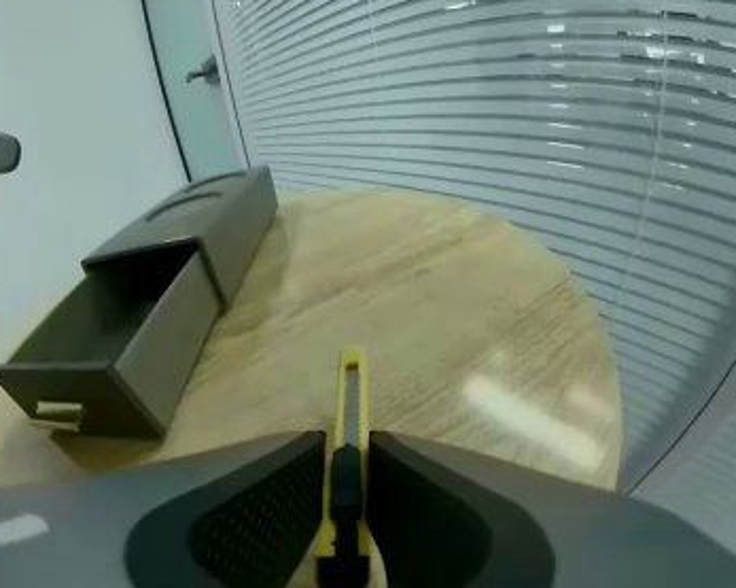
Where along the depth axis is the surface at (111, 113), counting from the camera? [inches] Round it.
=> 45 in
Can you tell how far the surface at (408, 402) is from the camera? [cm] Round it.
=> 16 cm
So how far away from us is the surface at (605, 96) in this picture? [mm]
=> 264 mm
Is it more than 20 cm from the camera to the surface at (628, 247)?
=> yes
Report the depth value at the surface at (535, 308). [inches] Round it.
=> 8 in
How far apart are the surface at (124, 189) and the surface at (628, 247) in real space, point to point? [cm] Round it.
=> 190 cm
